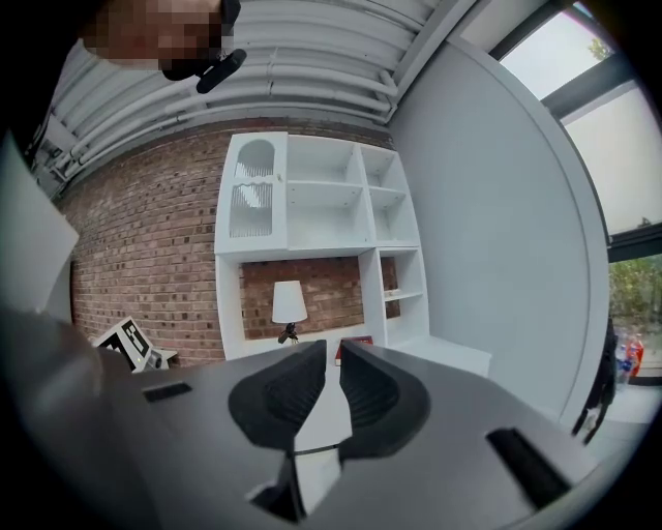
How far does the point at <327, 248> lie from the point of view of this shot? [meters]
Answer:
Depth: 0.688 m.
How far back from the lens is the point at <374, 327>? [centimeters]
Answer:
Its depth is about 78.3 cm.
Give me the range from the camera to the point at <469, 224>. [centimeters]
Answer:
Roughly 76.1 cm.
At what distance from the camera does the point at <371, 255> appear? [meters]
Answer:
I'd estimate 0.780 m.
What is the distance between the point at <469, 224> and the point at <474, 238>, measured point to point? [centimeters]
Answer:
9.6 cm or so.
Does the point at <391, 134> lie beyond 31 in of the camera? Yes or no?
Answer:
Yes
